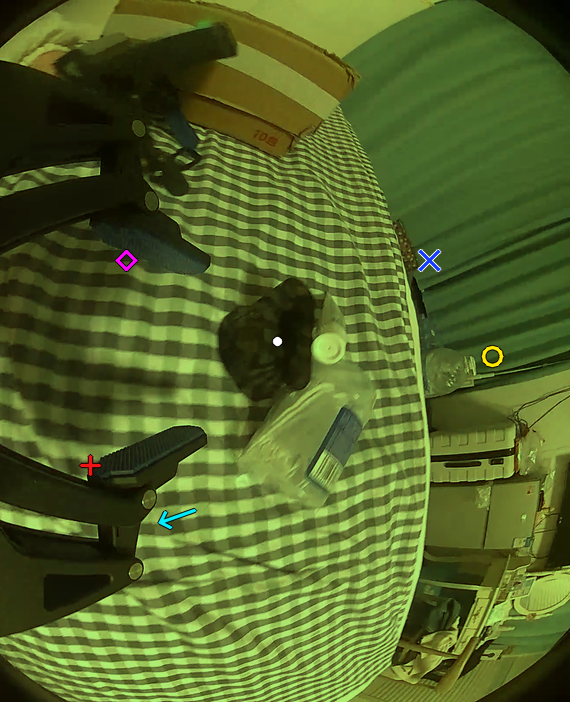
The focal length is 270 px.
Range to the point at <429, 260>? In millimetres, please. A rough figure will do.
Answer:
Approximately 1575 millimetres.
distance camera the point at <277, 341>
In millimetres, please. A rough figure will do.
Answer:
Roughly 157 millimetres.
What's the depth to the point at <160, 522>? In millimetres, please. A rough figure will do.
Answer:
It's roughly 125 millimetres from the lens.
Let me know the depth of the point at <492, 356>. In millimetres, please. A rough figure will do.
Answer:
Estimated at 1339 millimetres.
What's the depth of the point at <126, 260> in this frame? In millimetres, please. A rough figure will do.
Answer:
149 millimetres.
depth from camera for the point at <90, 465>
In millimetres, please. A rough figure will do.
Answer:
113 millimetres, roughly.
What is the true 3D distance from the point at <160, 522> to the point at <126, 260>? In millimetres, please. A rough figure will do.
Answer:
I get 164 millimetres.
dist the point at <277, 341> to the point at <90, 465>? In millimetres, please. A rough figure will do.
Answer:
It's about 131 millimetres.
